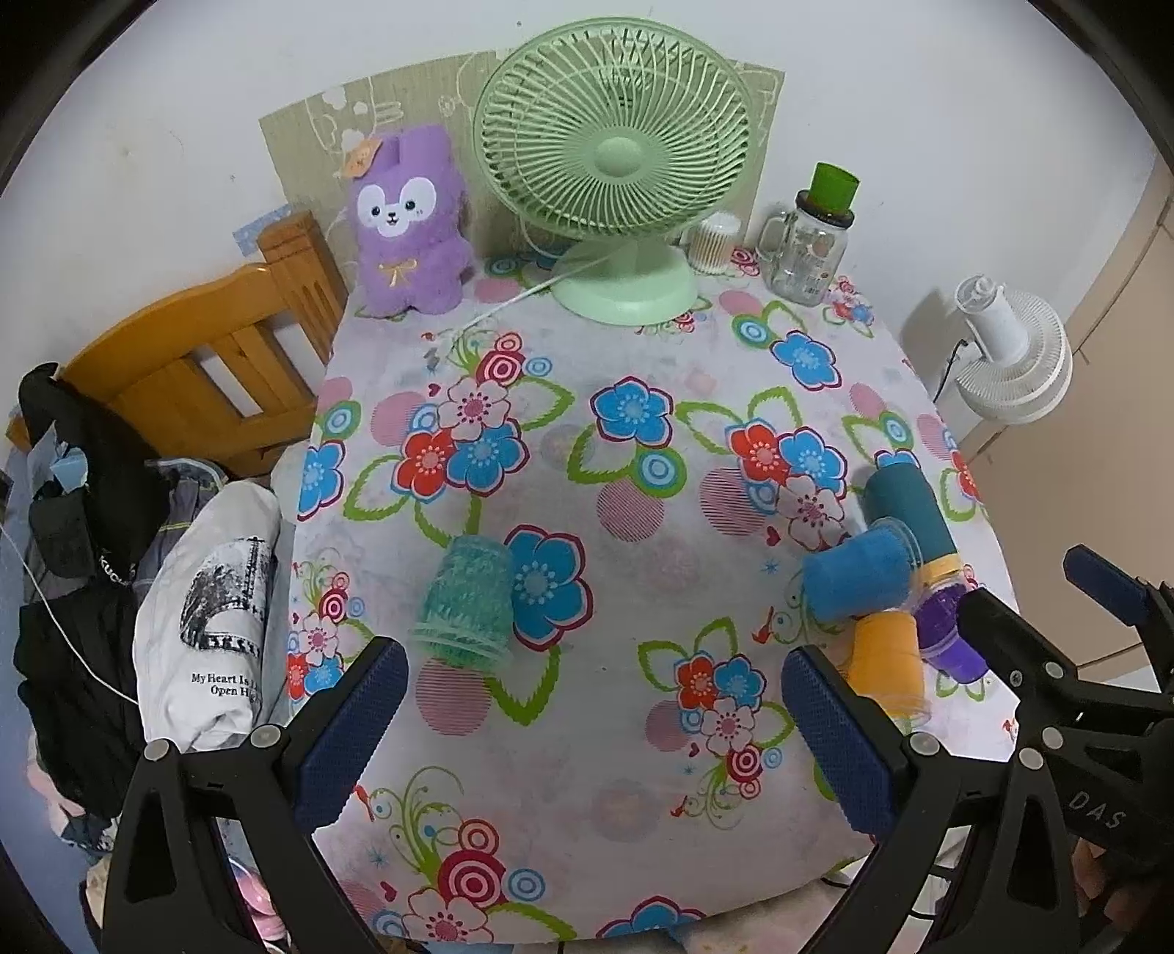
If this shot were displayed mirrored, like a selfie preview, is the green desk fan on the left or right of the purple plush toy? -> Left.
In standard image coordinates, is the x value of the purple plush toy greater than half the image width? -> No.
